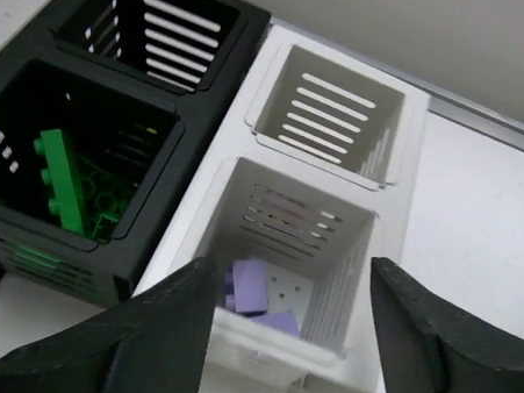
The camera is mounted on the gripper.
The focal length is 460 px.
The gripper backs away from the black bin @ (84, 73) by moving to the right.
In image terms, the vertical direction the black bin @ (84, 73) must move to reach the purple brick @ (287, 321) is down.
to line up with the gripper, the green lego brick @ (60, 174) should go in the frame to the right.
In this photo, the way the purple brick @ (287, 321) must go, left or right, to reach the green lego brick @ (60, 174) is left.
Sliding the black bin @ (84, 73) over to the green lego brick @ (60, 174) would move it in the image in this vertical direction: down.
